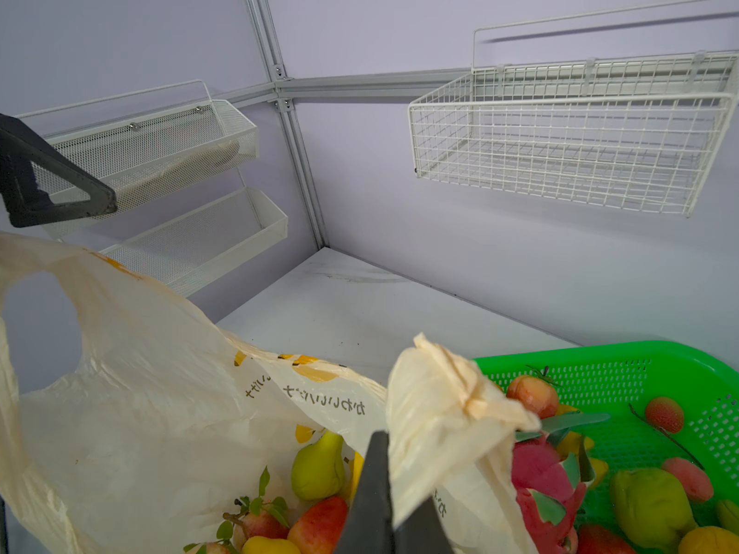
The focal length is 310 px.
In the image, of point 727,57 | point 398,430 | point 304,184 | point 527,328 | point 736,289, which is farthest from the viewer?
point 304,184

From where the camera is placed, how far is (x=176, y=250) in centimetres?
65.1

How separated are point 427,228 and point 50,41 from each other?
64.9 centimetres

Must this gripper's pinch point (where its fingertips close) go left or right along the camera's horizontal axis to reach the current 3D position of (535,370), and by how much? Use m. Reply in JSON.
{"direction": "right", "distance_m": 0.210}

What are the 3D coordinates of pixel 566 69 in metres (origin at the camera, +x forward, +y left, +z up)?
(0.335, -0.225, 0.223)

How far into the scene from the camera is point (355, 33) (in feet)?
1.710

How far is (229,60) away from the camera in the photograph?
0.638 metres

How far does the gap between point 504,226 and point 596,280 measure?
0.159m

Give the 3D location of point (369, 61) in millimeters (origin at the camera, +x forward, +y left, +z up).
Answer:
(529, -2, 349)

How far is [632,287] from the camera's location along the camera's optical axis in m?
0.429

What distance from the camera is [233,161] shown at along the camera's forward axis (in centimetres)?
58.3

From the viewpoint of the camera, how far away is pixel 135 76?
0.546 metres

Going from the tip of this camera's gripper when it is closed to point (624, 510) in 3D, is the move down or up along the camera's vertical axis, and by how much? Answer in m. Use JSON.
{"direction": "down", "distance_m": 0.172}

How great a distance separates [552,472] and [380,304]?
446 millimetres

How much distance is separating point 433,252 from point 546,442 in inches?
16.30

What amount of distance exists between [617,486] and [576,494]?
0.089 metres

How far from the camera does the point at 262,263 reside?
32.73 inches

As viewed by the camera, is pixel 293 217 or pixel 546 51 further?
pixel 293 217

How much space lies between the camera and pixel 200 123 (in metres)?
0.615

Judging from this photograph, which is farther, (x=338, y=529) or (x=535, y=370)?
(x=535, y=370)

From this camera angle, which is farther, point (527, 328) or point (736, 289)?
point (527, 328)

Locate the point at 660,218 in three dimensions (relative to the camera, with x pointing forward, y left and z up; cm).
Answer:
(36.7, -36.7, 6.9)

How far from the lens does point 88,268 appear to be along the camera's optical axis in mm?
218

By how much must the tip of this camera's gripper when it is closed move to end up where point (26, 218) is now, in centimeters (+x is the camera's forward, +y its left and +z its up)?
(13.3, 24.1, 8.6)

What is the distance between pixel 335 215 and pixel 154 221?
395mm

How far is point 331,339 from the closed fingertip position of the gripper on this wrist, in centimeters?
54.8

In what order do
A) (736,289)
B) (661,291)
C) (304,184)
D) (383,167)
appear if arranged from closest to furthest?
1. (736,289)
2. (661,291)
3. (383,167)
4. (304,184)
